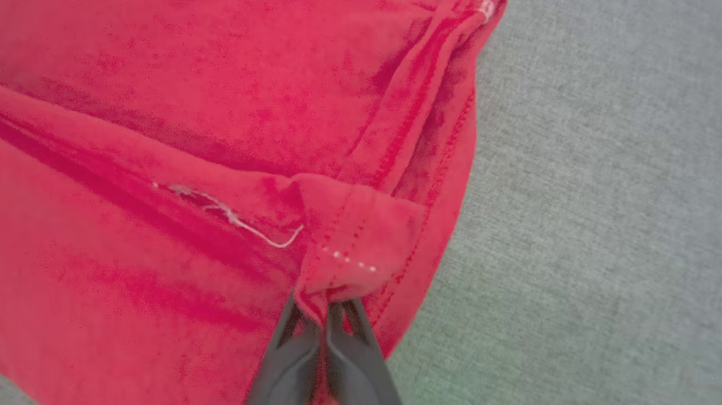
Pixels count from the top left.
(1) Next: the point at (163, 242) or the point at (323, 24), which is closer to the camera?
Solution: the point at (163, 242)
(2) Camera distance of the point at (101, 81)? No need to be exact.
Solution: around 15 centimetres
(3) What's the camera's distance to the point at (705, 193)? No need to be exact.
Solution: around 17 centimetres
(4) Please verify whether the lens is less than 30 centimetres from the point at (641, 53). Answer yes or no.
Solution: yes
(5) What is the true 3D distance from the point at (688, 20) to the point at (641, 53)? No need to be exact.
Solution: around 3 centimetres
